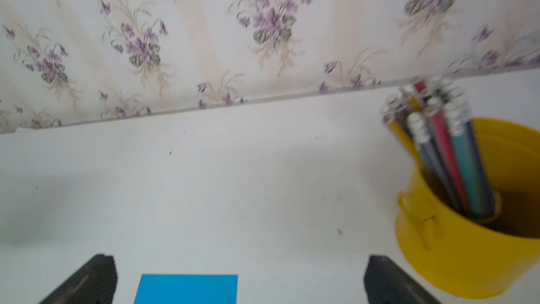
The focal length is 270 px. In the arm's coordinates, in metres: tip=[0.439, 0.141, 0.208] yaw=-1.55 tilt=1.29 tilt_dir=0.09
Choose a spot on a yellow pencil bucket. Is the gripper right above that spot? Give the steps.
Yellow pencil bucket: pixel (492, 211)
Where the gripper would land: below the image
Gap right in the image ~ 0.158 m
Gap up in the image ~ 0.063 m
Image right, in the arm's axes = (cos(yaw), sin(yaw)) = (cos(-1.55), sin(-1.55)) = (0.021, -1.000)
Image up, in the arm's axes = (-sin(yaw), cos(yaw)) = (1.000, 0.021)
Move = gap right * image right + gap up * image up = 0.158 * (0.021, -1.000) + 0.063 * (1.000, 0.021) = (0.066, -0.157) m
New position = tip + move = (0.439, 0.141) + (0.066, -0.157) = (0.505, -0.016) m
Distance to move = sqrt(0.066**2 + (-0.157)**2) = 0.170 m
Lined up (within 0.02 m)? 0.170 >= 0.02, so no
